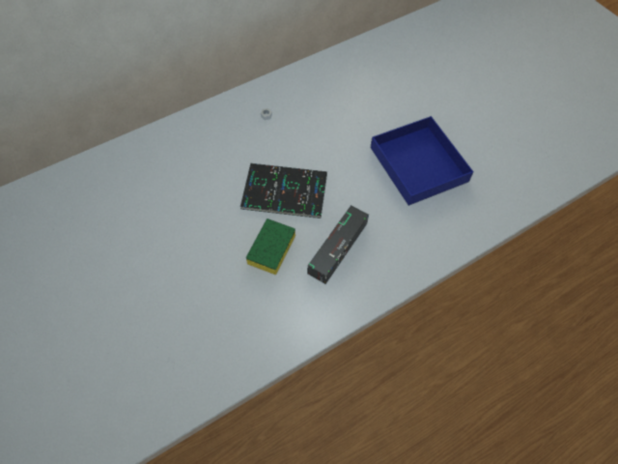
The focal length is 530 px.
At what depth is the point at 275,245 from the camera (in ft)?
3.651

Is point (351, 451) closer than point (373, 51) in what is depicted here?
No

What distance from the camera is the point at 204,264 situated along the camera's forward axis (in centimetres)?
112.2

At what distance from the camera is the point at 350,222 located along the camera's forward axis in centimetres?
112.9

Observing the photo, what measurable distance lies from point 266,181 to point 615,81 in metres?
0.974

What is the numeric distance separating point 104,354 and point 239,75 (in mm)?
890

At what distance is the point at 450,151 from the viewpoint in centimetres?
126.1

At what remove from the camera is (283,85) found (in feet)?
4.569

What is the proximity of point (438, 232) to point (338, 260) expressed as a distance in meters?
0.244

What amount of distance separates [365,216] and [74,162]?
2.291ft

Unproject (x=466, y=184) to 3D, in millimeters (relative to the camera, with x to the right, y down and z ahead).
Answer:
(367, -111, 1234)

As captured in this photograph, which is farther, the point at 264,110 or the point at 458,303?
the point at 458,303

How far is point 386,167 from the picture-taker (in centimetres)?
123.8

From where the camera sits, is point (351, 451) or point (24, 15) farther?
point (351, 451)

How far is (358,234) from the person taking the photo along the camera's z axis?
1147mm

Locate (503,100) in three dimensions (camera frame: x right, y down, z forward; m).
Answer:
(0.503, -0.341, 1.372)

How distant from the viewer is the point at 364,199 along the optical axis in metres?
1.210

